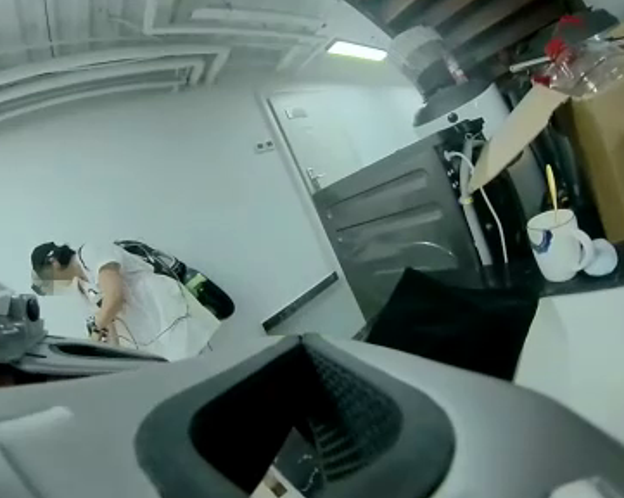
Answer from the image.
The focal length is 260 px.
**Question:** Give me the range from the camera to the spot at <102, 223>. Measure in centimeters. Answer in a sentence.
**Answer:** The camera is separated from the spot at <102, 223> by 151.0 cm.

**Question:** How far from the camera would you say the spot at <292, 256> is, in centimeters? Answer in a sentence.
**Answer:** In camera coordinates, the spot at <292, 256> has a depth of 240.3 cm.

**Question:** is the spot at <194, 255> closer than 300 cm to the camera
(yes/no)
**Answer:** yes

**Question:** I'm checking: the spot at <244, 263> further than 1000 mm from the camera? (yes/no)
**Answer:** yes

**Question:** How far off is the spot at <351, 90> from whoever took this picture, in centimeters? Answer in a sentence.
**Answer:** Seen from the camera, the spot at <351, 90> lies at a depth of 329.2 cm.

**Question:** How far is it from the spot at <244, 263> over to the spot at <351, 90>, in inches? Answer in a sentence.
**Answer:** Between the spot at <244, 263> and the spot at <351, 90>, the distance is 113.3 in.

